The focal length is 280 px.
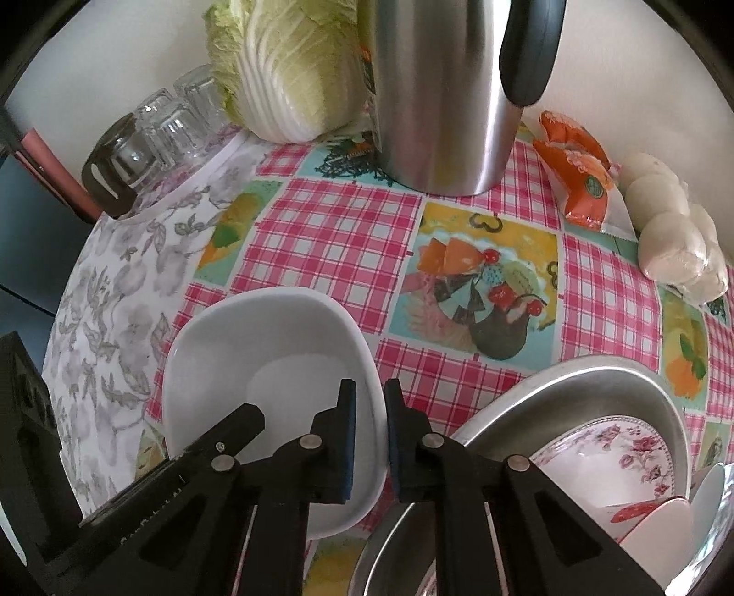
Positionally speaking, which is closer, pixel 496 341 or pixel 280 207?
pixel 496 341

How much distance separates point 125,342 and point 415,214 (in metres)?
0.30

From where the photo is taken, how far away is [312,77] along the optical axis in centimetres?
16.3

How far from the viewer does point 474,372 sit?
0.16m

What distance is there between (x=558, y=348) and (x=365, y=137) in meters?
0.26

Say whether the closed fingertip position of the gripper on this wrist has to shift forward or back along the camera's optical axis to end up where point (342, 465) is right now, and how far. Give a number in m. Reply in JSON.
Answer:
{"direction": "back", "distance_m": 0.058}

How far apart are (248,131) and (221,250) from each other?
182 millimetres

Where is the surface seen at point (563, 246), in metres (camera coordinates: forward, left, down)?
(0.183, -0.161, -0.056)

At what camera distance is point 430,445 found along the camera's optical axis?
0.08 metres

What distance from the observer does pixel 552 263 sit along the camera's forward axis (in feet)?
0.59

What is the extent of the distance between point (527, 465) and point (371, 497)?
0.06 metres

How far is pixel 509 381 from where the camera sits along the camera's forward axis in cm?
15.9

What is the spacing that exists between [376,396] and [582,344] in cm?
16.3

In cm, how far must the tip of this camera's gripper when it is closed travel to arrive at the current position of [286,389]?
6.2

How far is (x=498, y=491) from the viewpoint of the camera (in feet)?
0.20

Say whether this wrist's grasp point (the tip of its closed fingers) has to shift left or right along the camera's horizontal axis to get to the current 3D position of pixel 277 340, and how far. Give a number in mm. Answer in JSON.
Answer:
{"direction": "left", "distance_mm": 50}

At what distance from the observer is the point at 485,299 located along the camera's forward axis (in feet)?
0.58

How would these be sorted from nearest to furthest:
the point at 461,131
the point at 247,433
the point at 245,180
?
the point at 247,433, the point at 461,131, the point at 245,180

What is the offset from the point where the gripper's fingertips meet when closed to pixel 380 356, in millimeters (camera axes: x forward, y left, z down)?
(45, -8, -10)

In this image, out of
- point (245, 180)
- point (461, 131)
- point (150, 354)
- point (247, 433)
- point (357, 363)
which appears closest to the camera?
point (357, 363)

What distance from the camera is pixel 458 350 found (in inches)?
6.66

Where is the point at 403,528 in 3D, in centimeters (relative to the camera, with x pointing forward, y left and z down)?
(8.9, -1.5, 8.7)

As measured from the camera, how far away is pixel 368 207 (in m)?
0.21

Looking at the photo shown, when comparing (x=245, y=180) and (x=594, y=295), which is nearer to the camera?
(x=594, y=295)

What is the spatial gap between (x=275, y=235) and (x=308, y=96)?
126 millimetres

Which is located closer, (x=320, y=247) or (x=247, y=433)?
(x=247, y=433)

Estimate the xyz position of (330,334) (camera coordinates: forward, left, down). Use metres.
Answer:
(0.128, 0.016, 0.009)
